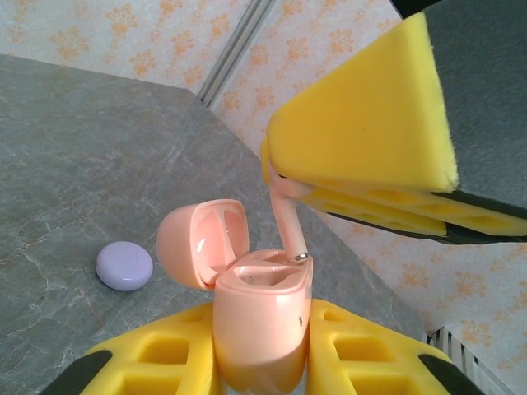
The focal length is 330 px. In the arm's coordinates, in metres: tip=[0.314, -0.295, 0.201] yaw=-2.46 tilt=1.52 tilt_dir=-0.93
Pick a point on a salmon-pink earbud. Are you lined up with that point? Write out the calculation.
Salmon-pink earbud: pixel (284, 210)
Where the gripper would land if lowered vertically: (263, 318)
Offset right in the image ≈ -0.012 m, after correcting for the viewing angle (in raw pixels, the point is right of the landing spot)
Offset up in the image ≈ 0.012 m
Image right, in the arm's axes = (cos(yaw), sin(yaw)) = (cos(-2.46), sin(-2.46)) = (-0.777, -0.630)
Image up, in the arm's axes = (-sin(yaw), cos(yaw)) = (0.630, -0.777)
Move = offset right × image right + offset up × image up = -0.012 × (-0.777, -0.630) + 0.012 × (0.630, -0.777) = (0.017, -0.002) m
Target = tip + move = (0.314, -0.295) + (0.017, -0.002) = (0.331, -0.297) m
Length of the move = √(0.017² + (-0.002)²) = 0.017 m
Lined up (within 0.02 m)? 0.017 < 0.02, so yes
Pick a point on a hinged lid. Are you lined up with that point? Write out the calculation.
Hinged lid: pixel (201, 242)
Where the gripper would land if lowered vertically: (263, 318)
Offset right in the image ≈ -0.029 m
Offset up in the image ≈ -0.002 m
Image right, in the arm's axes = (cos(yaw), sin(yaw)) = (cos(-2.46), sin(-2.46)) = (-0.777, -0.630)
Image up, in the arm's axes = (-sin(yaw), cos(yaw)) = (0.630, -0.777)
Move = offset right × image right + offset up × image up = -0.029 × (-0.777, -0.630) + (-0.002) × (0.630, -0.777) = (0.021, 0.020) m
Target = tip + move = (0.314, -0.295) + (0.021, 0.020) = (0.335, -0.275) m
Length of the move = √(0.021² + 0.020²) = 0.029 m
Lined up (within 0.02 m)? 0.029 ≥ 0.02, so no
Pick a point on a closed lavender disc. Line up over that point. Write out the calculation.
Closed lavender disc: pixel (124, 265)
Where the gripper would land if lowered vertically: (263, 318)
Offset right in the image ≈ -0.036 m
Offset up in the image ≈ 0.152 m
Image right, in the arm's axes = (cos(yaw), sin(yaw)) = (cos(-2.46), sin(-2.46)) = (-0.777, -0.630)
Image up, in the arm's axes = (-sin(yaw), cos(yaw)) = (0.630, -0.777)
Move = offset right × image right + offset up × image up = -0.036 × (-0.777, -0.630) + 0.152 × (0.630, -0.777) = (0.124, -0.095) m
Target = tip + move = (0.314, -0.295) + (0.124, -0.095) = (0.438, -0.390) m
Length of the move = √(0.124² + (-0.095)²) = 0.156 m
Lined up already (within 0.02 m)? 0.156 ≥ 0.02, so no
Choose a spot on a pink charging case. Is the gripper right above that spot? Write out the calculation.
Pink charging case: pixel (263, 321)
Where the gripper would land if lowered vertically: (263, 318)
Offset right in the image ≈ -0.013 m
Offset up in the image ≈ -0.021 m
Image right, in the arm's axes = (cos(yaw), sin(yaw)) = (cos(-2.46), sin(-2.46)) = (-0.777, -0.630)
Image up, in the arm's axes = (-sin(yaw), cos(yaw)) = (0.630, -0.777)
Move = offset right × image right + offset up × image up = -0.013 × (-0.777, -0.630) + (-0.021) × (0.630, -0.777) = (-0.003, 0.025) m
Target = tip + move = (0.314, -0.295) + (-0.003, 0.025) = (0.311, -0.270) m
Length of the move = √((-0.003)² + 0.025²) = 0.025 m
Lined up (within 0.02 m)? 0.025 ≥ 0.02, so no
